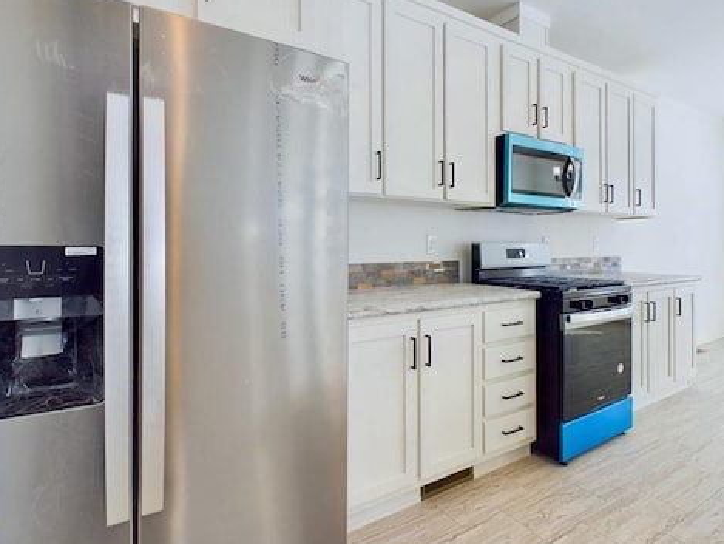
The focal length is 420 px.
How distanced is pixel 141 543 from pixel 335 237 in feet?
2.83

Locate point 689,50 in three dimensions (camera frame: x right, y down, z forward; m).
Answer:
(2.69, -1.82, 3.27)

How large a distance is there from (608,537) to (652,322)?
182 cm

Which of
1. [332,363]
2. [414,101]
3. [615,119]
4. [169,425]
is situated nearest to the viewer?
[169,425]

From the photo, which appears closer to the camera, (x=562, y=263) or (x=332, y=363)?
(x=332, y=363)

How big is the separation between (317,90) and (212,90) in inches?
12.0

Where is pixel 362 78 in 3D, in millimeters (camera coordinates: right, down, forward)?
(0, -934, 1931)

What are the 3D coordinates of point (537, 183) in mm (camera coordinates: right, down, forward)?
(1117, -572, 2606)

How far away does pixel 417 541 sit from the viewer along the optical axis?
6.00 feet

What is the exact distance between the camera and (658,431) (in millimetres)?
2791

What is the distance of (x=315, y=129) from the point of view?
117 cm

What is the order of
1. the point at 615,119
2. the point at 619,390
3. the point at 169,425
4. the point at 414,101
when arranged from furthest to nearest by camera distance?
the point at 615,119
the point at 619,390
the point at 414,101
the point at 169,425

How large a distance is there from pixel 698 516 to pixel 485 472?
92 centimetres

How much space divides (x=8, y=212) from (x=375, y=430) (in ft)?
4.95

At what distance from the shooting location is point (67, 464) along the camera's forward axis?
35.9 inches

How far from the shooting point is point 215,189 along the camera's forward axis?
3.36 ft

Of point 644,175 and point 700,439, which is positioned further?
point 644,175

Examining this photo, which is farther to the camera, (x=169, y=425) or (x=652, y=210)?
(x=652, y=210)

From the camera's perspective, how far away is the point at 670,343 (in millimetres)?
3266

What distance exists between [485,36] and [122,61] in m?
2.13

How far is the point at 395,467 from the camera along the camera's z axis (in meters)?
1.93

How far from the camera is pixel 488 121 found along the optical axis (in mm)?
2423

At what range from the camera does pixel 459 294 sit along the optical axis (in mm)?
2213
